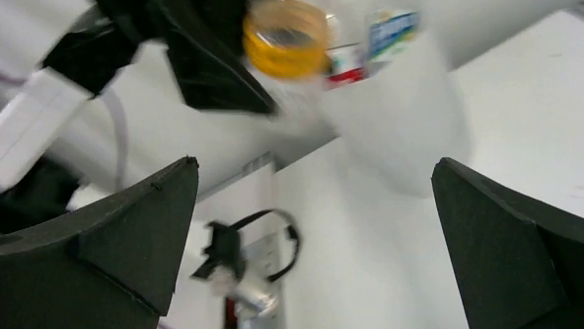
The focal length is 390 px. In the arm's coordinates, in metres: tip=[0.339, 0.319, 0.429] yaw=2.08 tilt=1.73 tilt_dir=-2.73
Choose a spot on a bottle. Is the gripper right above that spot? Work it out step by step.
Bottle: at (286, 43)
Going straight down, the gripper lands: below the picture
Gap right in the picture ≈ -0.019 m
Gap up in the picture ≈ 0.109 m
Picture right, in the arm's axes = (cos(yaw), sin(yaw)) = (cos(2.08), sin(2.08)) = (-0.487, 0.873)
Picture up, in the arm's axes = (-sin(yaw), cos(yaw)) = (-0.873, -0.487)
Move = gap right * picture right + gap up * picture up = -0.019 * (-0.487, 0.873) + 0.109 * (-0.873, -0.487) = (-0.086, -0.070) m
Target = tip + move = (0.339, 0.319) + (-0.086, -0.070) = (0.253, 0.249) m
Length of the move = sqrt((-0.086)^2 + (-0.070)^2) = 0.111 m
Lined up (within 0.02 m)? 0.111 >= 0.02, so no
